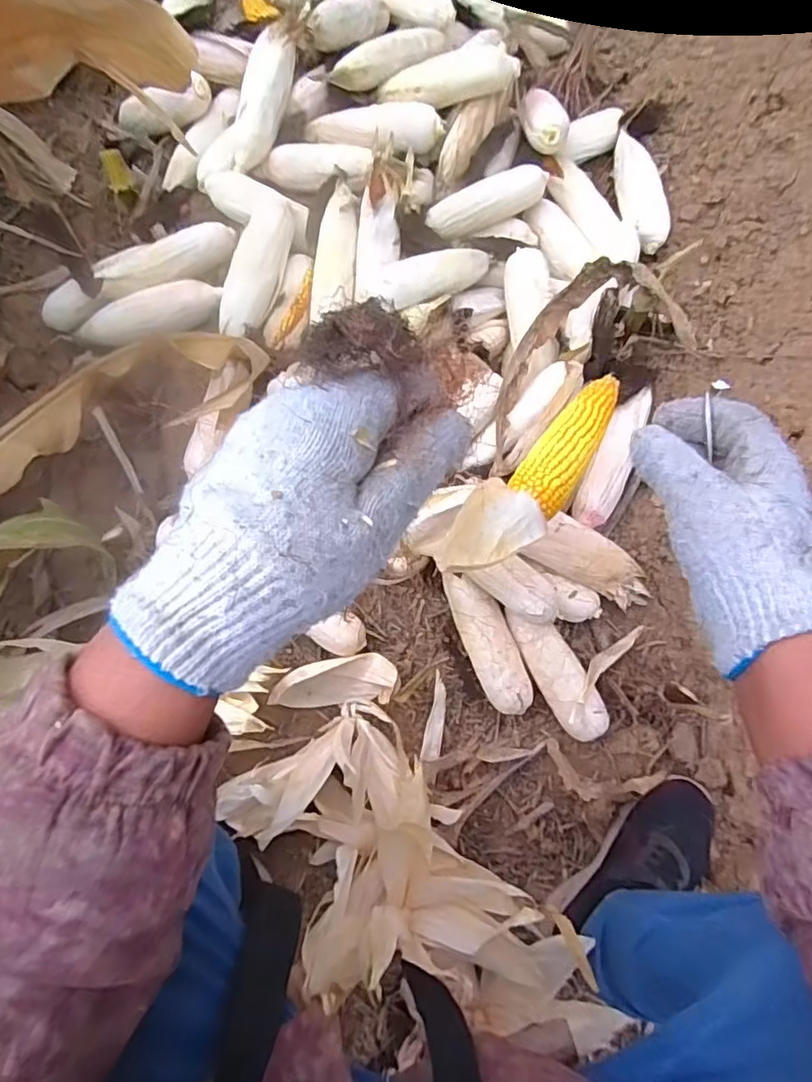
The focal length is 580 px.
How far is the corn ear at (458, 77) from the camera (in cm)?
82.9
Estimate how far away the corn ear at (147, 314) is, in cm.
82.3
